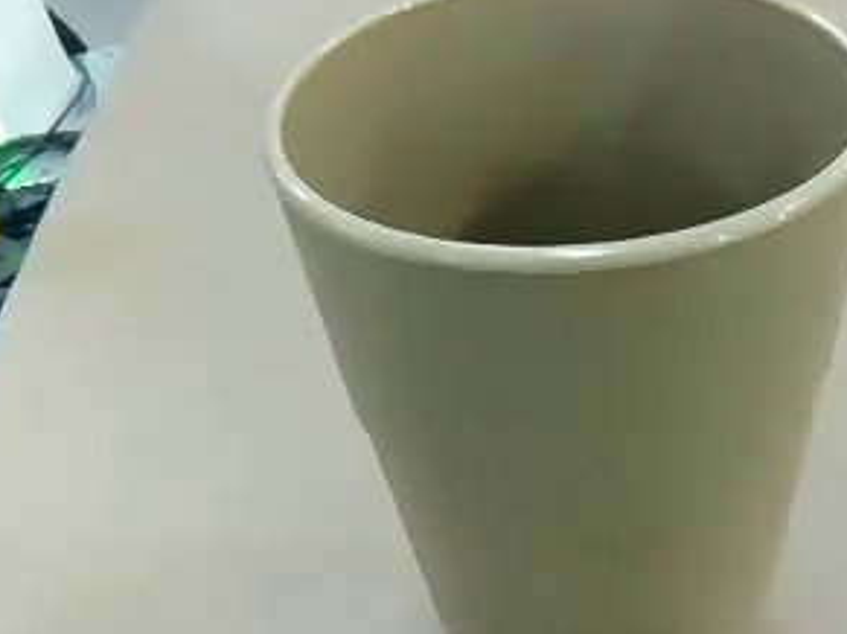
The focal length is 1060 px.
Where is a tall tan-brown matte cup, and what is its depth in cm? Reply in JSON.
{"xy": [574, 193], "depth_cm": 20.1}
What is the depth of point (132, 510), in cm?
30.1
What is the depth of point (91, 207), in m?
0.432
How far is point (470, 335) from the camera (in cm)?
12.5
